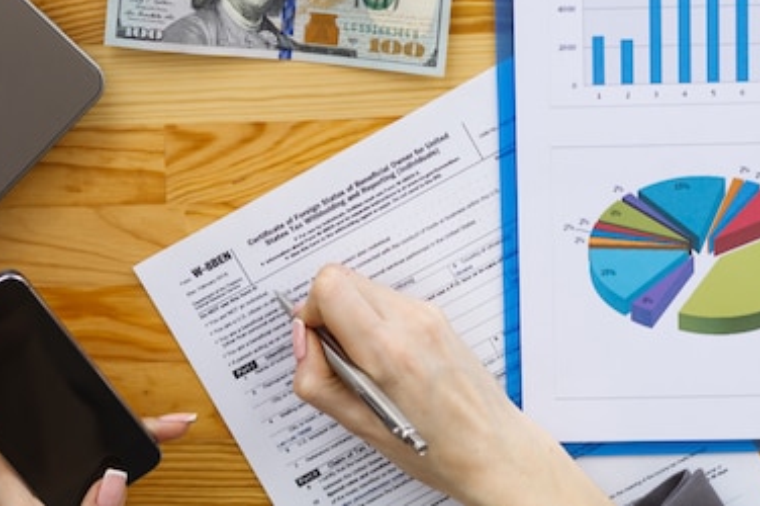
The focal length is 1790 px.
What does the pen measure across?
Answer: About 0.9 centimetres.
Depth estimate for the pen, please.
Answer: About 78.6 centimetres.
